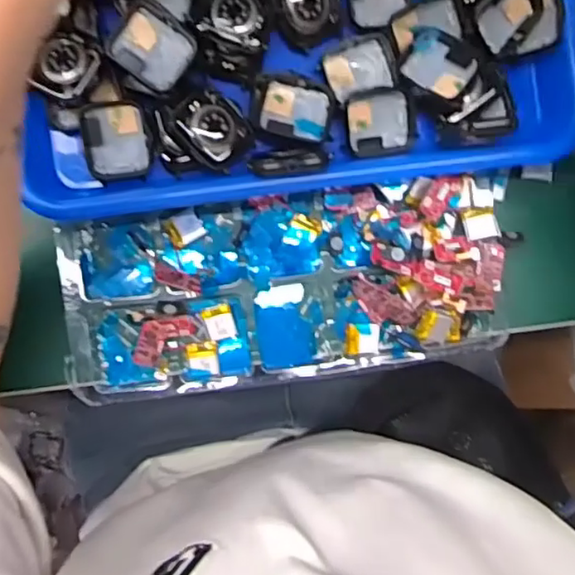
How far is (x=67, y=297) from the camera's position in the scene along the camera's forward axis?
0.359 m

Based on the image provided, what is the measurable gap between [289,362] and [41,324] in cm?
15.0

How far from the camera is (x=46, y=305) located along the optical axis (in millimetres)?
362

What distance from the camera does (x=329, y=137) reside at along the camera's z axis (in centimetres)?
35.1

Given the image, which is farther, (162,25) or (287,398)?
(287,398)

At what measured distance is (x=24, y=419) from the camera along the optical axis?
34.08 inches

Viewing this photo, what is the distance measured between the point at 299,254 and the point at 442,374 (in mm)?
184

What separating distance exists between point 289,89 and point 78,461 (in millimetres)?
420

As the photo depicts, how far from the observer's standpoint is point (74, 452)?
59.2cm

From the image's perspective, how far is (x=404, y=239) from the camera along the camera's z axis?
36.5 cm

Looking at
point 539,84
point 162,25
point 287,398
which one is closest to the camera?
point 162,25

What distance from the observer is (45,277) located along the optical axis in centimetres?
36.0

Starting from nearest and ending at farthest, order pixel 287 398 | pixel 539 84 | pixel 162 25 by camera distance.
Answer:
pixel 162 25
pixel 539 84
pixel 287 398

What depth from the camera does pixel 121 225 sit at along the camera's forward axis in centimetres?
37.0

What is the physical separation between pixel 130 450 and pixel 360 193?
1.040 ft

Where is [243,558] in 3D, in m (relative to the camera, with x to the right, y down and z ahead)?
(-0.020, 0.124, 0.282)

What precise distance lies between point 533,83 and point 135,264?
266 millimetres

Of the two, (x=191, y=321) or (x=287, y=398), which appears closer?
(x=191, y=321)

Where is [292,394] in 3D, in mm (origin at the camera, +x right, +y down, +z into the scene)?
(4, 101, 577)

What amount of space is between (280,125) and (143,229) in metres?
0.102

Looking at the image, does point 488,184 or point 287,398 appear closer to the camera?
point 488,184

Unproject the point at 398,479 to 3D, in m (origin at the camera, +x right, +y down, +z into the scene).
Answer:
(0.065, 0.113, 0.360)

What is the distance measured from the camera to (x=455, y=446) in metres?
0.474
